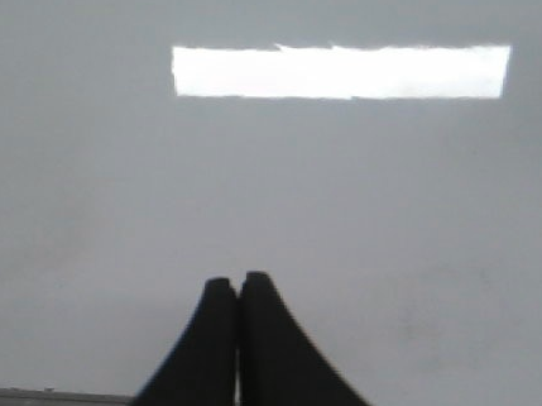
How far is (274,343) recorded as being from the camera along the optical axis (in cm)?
9.0

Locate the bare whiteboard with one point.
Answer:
(23,181)

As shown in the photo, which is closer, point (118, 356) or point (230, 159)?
point (118, 356)

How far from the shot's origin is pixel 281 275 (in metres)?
0.26

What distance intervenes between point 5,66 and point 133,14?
0.07 meters

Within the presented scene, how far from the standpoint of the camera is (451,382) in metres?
0.25

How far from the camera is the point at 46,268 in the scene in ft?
0.85

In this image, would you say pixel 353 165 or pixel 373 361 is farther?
pixel 353 165

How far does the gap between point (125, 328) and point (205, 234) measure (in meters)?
0.05

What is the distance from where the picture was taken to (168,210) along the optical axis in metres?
0.27

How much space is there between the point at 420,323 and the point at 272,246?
2.59 inches

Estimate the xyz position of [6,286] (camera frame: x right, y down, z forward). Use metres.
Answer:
(-0.110, 0.035, 0.258)

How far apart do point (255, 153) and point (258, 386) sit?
0.646ft

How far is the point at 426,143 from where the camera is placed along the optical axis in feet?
0.90

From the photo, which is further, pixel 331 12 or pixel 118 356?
pixel 331 12

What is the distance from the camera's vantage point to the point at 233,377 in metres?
0.08

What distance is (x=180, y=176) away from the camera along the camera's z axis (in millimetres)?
271

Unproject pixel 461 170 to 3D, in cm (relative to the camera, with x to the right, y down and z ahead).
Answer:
(8.2, -1.4, 27.1)
